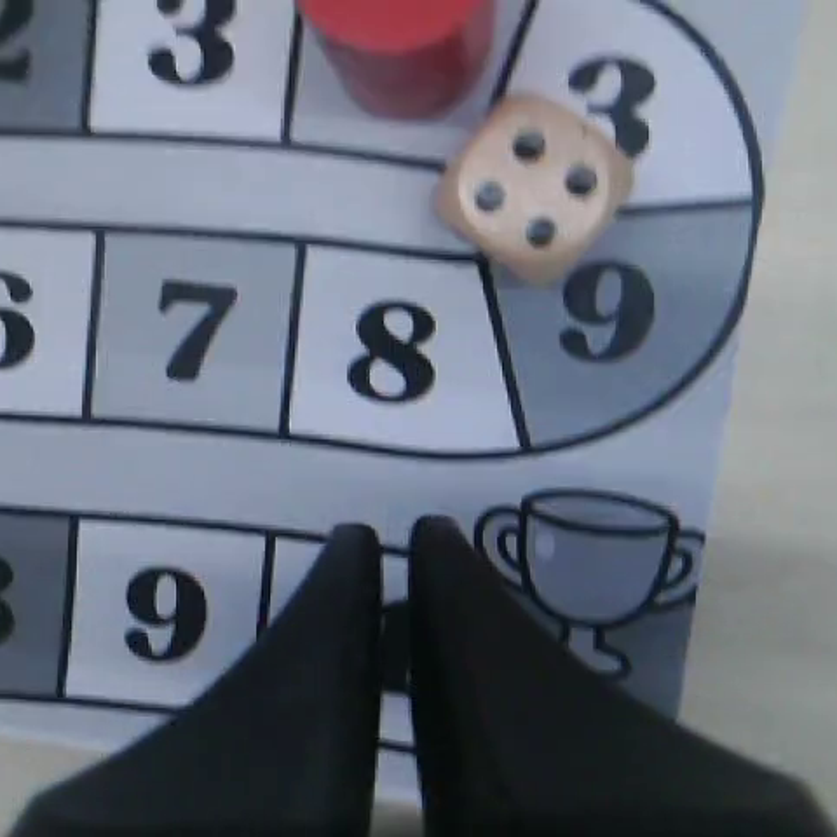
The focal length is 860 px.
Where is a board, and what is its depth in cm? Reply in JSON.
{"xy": [149, 323], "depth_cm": 19.5}
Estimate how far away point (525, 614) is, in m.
0.087
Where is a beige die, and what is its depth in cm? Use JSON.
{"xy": [541, 182], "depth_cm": 15.3}
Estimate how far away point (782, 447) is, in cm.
18.2
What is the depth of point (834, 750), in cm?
18.8
